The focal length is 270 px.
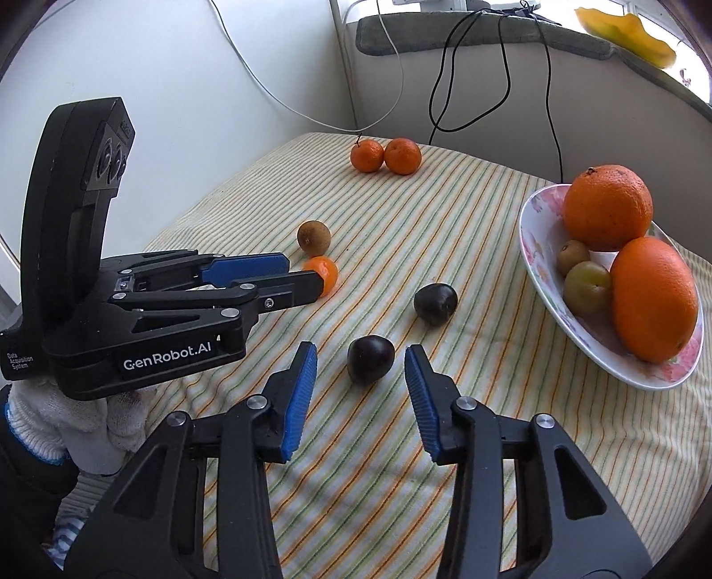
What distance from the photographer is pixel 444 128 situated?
1.305 feet

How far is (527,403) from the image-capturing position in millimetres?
110

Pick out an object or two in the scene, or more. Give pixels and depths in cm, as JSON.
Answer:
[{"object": "white bowl", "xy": [539, 262], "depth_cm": 13.6}, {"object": "dark plum", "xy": [369, 358], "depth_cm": 12.5}]

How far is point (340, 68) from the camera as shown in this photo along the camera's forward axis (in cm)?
41.0

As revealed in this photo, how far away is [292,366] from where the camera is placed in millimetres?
97

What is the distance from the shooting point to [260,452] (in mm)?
62

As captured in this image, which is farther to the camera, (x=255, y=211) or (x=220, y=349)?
(x=255, y=211)

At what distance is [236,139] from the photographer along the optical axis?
0.333m

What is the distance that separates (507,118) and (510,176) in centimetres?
17.3

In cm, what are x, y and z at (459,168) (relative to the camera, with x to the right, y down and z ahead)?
(10.6, -11.8, 25.7)

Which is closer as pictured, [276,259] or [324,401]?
[324,401]

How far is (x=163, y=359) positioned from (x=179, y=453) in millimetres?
32

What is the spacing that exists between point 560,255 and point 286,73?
446 mm

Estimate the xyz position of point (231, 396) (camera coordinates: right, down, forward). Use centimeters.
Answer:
(-7.3, 6.6, 13.6)

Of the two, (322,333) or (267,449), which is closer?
(267,449)

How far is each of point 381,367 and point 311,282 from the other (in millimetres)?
60

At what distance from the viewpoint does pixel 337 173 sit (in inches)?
11.29

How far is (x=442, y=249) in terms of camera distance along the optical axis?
0.190 metres
